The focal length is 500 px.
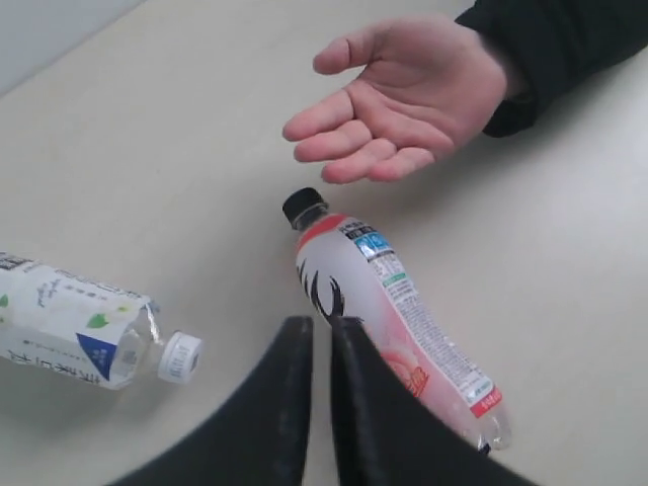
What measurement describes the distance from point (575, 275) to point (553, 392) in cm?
9.1

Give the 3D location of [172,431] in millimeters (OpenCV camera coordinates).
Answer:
(-99, 141, 335)

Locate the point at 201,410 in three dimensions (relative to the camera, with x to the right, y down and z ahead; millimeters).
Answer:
(-81, 129, 341)

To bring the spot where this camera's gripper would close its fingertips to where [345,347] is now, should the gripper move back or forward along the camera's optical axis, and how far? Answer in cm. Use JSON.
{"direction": "back", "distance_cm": 2.0}

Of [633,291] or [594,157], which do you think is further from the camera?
[594,157]

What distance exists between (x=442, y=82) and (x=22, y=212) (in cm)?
34.1

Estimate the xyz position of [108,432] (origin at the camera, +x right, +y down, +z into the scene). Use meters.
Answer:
(-0.142, 0.141, 0.335)

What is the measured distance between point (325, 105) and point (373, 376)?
236mm

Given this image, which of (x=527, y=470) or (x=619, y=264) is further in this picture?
(x=619, y=264)

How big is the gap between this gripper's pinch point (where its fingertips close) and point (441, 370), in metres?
0.19

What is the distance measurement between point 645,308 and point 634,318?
13 millimetres

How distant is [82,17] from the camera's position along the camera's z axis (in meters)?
0.49

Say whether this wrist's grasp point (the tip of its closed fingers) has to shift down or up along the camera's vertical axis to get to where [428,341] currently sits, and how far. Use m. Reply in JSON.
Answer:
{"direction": "down", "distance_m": 0.041}

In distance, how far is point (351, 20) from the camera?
49.8 centimetres

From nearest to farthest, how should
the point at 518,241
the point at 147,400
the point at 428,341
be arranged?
the point at 428,341, the point at 147,400, the point at 518,241

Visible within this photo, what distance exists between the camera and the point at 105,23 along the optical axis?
1.667ft

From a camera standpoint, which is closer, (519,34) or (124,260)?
(519,34)

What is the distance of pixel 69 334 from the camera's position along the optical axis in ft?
1.00

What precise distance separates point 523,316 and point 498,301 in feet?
0.07

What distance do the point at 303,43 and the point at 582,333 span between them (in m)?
0.35

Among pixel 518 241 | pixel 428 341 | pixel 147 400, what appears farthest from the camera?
pixel 518 241

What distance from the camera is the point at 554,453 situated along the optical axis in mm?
331

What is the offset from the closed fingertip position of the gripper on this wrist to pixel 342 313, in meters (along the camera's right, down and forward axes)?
(0.011, 0.027, 0.193)

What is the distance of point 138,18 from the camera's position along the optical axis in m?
0.50

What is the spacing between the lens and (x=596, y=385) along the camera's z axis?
0.35 metres

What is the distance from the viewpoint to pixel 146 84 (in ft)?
1.53

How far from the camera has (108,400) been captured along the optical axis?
1.128 feet
